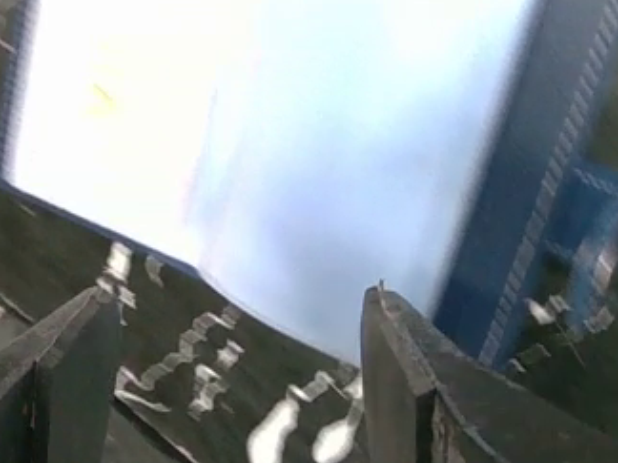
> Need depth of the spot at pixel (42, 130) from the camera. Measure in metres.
The camera is 0.228 metres from the spot at pixel (42, 130).
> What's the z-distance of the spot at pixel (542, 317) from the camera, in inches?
Depth: 7.4 inches.
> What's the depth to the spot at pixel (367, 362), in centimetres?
The spot at pixel (367, 362) sits about 13.2 centimetres away.
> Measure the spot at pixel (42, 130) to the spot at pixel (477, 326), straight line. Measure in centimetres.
Around 13.0 centimetres.
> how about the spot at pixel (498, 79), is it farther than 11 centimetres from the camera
Yes
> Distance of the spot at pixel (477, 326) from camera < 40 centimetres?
Yes
